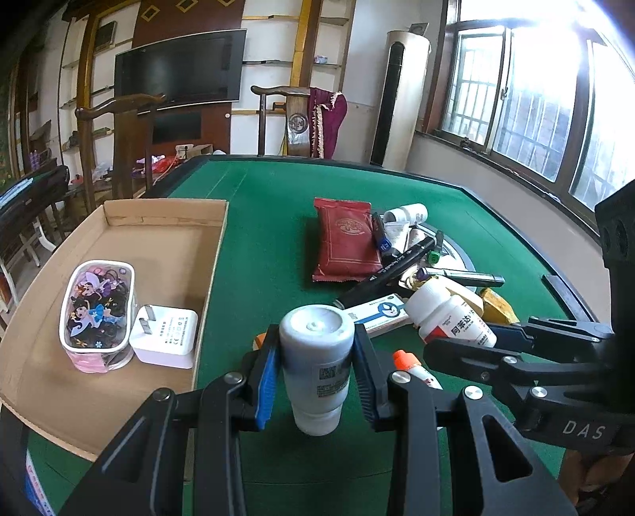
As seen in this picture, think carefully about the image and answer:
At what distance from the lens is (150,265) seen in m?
0.223

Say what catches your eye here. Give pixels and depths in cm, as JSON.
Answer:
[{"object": "white plug-in charger block", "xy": [166, 341], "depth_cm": 13.8}, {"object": "shallow brown cardboard tray", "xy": [166, 238], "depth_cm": 26.4}, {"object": "green felt bench", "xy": [270, 222], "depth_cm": 34.2}, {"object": "dark red foil packet", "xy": [345, 244], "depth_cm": 27.3}, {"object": "code label", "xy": [328, 380], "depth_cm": 9.7}]

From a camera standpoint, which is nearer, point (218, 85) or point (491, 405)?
point (491, 405)

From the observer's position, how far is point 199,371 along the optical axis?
15.5cm

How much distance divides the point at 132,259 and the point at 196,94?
2.098 meters

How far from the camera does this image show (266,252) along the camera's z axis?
0.284m

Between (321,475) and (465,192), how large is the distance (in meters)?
0.849

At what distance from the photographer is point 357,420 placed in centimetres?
14.7

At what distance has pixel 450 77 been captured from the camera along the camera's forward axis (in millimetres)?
1382

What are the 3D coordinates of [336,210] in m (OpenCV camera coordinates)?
(0.027, -0.079, 0.334)

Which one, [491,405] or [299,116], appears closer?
[491,405]

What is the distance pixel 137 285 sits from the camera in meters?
0.199

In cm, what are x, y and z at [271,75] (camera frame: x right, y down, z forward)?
(-38.8, -164.3, 159.2)

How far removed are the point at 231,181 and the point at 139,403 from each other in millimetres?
441

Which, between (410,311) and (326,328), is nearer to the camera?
(326,328)

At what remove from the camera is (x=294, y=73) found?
5.139 feet

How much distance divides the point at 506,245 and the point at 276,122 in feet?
6.859

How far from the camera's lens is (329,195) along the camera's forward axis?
45.4 centimetres
